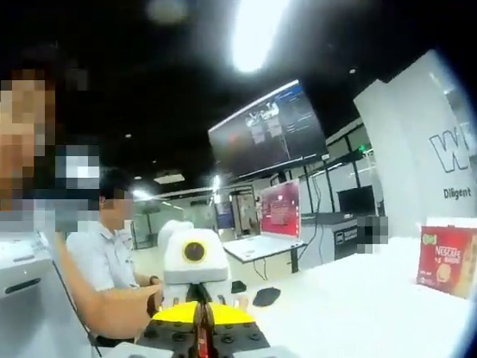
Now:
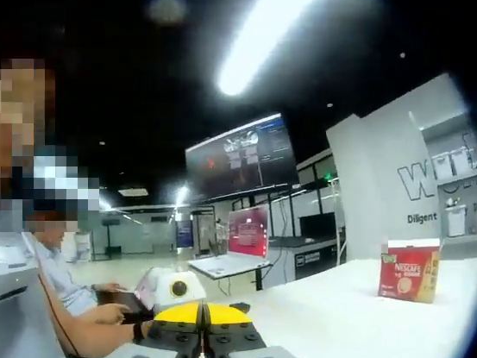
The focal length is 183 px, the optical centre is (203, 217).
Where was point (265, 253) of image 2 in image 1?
[298, 232]
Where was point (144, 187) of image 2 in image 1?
[180, 173]
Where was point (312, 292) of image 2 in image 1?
[348, 276]
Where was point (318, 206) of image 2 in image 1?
[355, 180]
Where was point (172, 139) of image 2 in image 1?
[198, 121]
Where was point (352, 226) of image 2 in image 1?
[390, 201]
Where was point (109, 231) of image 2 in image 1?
[150, 219]
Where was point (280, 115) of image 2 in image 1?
[298, 82]
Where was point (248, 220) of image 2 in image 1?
[280, 197]
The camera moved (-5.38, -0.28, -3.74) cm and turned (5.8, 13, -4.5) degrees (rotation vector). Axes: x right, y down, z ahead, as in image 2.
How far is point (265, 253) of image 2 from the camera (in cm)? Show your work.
In image 1: (298, 232)
Lens distortion: too large to triangulate
Estimated depth ≈ 72.1 cm
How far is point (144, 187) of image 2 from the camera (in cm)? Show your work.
In image 1: (180, 173)
Lens distortion: small
Without the rotation = (180, 173) rotated by (-5.8, -13, 4.5) degrees = (140, 187)
Parallax in x = 140 − 144 = -4 px, too small to triangulate
Estimated depth ≈ 478.6 cm
